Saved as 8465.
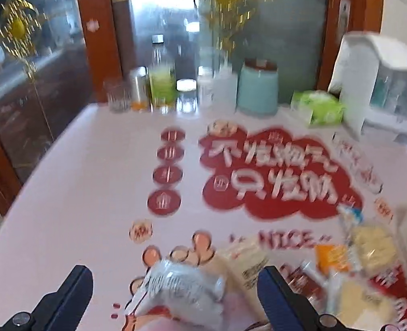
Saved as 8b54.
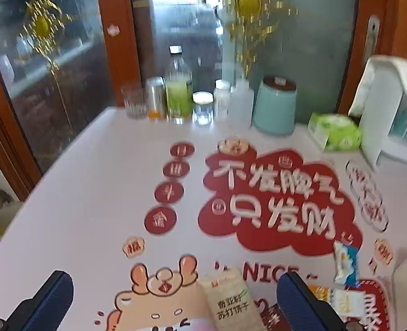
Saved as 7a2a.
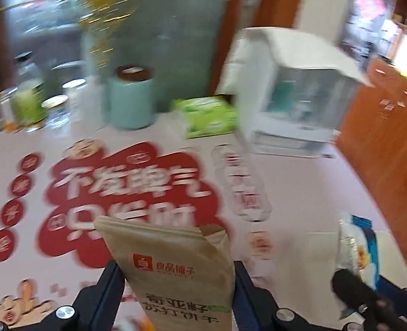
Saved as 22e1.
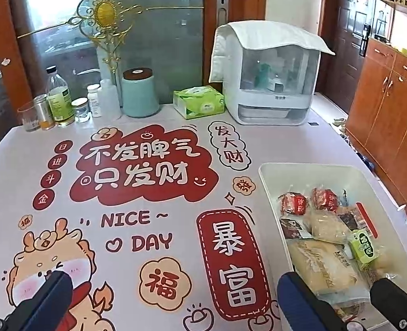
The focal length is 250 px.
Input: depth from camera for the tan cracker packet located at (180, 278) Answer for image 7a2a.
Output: Roughly 3.8 inches from the viewpoint.
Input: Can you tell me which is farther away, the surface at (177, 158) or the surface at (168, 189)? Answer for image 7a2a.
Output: The surface at (177, 158) sits farther back.
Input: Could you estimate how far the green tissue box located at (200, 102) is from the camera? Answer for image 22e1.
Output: About 26.8 inches.
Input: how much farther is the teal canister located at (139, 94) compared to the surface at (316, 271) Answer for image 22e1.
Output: Looks like 15.1 inches.
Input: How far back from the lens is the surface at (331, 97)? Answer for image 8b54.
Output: Estimated at 25.1 inches.
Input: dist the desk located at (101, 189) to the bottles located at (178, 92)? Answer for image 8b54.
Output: About 11.6 inches.
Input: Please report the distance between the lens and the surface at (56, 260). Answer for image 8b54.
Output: 12.7 inches from the camera.
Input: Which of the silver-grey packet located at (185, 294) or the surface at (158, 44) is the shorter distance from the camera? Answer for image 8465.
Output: The silver-grey packet located at (185, 294), I think.
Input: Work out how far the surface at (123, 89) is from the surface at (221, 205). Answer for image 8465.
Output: I'd say 16.3 inches.
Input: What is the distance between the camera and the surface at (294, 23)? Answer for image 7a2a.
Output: 20.9 inches from the camera.
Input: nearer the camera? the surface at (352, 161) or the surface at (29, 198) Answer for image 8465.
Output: It's the surface at (29, 198).
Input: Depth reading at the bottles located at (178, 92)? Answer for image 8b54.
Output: I'd say 23.0 inches.
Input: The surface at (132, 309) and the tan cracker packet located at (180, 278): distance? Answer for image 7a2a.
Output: Straight line: 8.9 inches.
